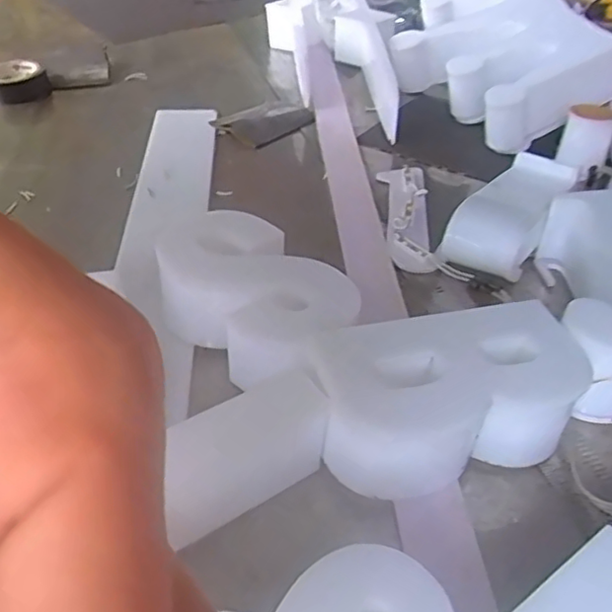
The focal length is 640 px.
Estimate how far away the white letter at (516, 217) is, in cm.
39.6
